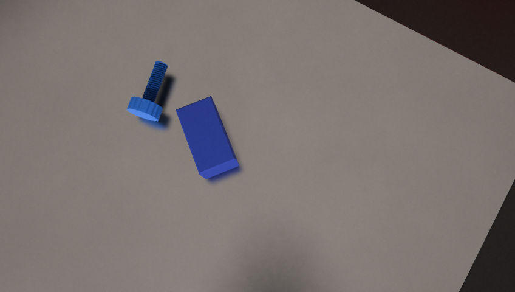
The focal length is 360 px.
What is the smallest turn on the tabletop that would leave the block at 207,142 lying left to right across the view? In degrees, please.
~68°
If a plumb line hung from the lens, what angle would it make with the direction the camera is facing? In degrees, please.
~13°
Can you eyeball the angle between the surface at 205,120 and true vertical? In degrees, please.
~90°
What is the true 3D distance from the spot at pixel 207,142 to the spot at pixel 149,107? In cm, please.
~6.2 cm
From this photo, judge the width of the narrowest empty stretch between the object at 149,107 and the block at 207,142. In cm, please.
~1.8 cm
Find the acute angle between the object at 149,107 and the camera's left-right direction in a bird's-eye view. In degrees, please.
~74°
